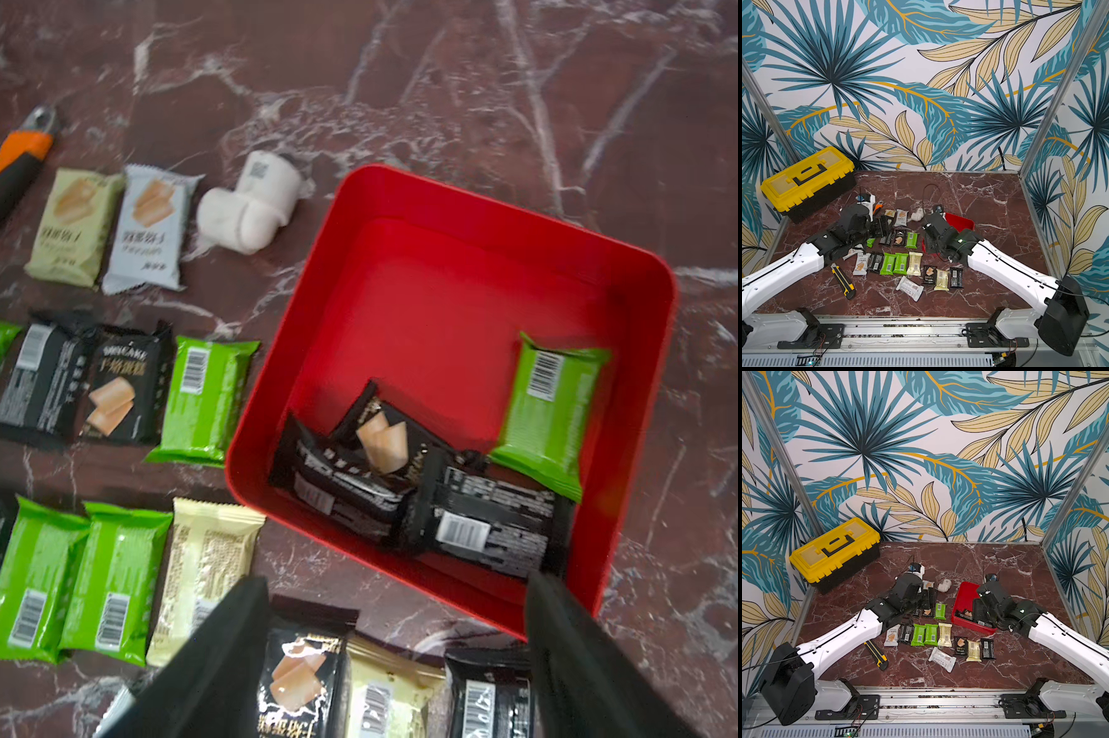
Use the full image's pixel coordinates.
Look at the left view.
Query: How far to the left or right of where the gripper is pointing is the green packet located at (553, 415)? Give it in cm.
Result: 8.9 cm to the right.
Query: Along the gripper's pointing direction, how far is the fingertip plane from the green packet located at (553, 415)? Give it in cm.
Result: About 14.0 cm.
